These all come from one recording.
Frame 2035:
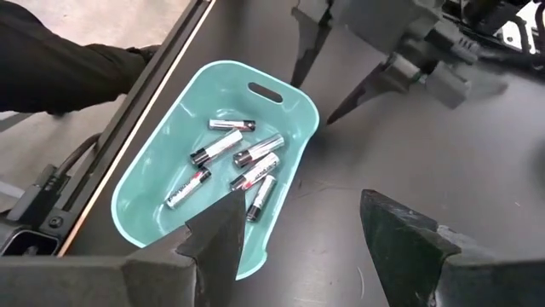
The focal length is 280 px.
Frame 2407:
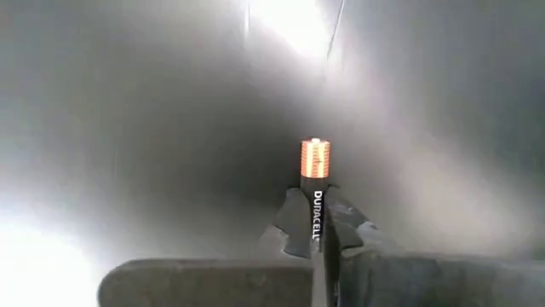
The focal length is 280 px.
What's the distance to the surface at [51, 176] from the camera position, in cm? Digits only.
11.0

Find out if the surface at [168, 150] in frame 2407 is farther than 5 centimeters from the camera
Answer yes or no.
Yes.

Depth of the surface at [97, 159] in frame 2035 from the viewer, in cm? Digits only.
23.4

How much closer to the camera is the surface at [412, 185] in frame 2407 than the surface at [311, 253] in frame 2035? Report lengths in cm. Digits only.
11.6

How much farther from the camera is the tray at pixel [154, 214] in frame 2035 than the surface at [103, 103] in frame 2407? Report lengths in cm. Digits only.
10.1

